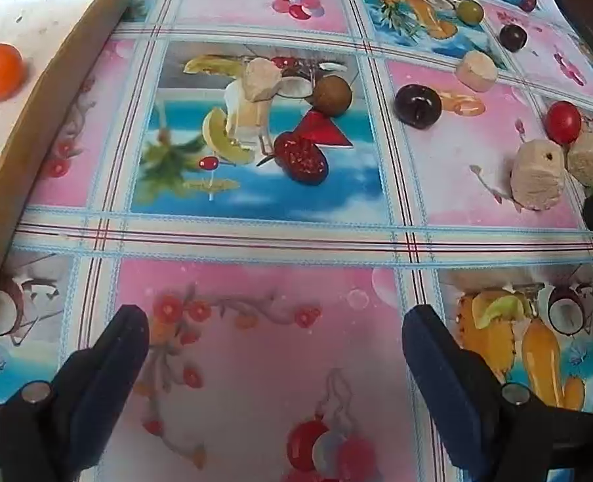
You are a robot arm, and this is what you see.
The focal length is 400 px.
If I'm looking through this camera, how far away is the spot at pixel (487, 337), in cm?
Roughly 17.6 cm.
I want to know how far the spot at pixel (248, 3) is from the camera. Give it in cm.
Roughly 26.0 cm.
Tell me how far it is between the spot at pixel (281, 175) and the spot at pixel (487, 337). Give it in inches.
Roughly 5.1 in.
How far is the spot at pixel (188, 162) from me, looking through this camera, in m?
Roughly 0.190 m.
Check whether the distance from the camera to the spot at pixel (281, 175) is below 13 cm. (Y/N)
N.
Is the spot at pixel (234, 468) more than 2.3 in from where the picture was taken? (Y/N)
Y.
